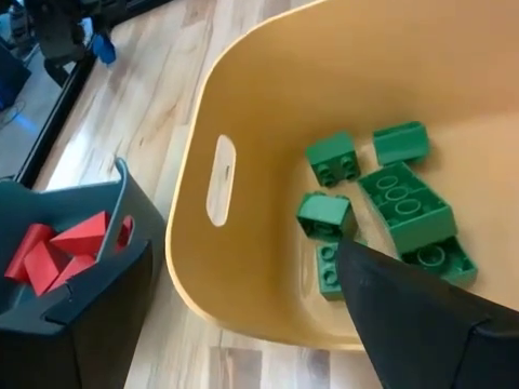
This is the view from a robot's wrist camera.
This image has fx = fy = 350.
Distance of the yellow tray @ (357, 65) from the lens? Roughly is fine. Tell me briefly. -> Close to 9 inches.
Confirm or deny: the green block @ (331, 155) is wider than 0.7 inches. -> yep
